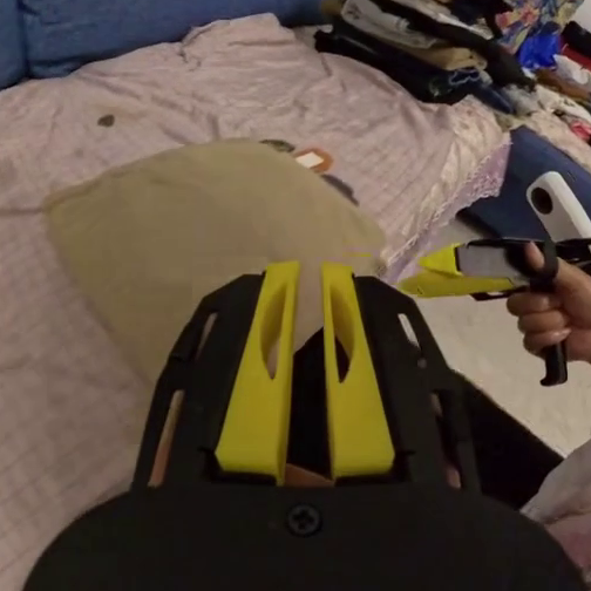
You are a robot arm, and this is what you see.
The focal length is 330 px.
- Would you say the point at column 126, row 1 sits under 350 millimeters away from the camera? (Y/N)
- N
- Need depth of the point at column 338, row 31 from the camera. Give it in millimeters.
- ~781 millimeters
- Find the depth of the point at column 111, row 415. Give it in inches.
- ~10.0 inches
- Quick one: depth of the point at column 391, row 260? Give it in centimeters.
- ~49.7 centimeters
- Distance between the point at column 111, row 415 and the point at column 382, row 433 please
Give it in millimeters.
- ~268 millimeters
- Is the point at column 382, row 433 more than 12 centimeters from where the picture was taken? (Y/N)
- N
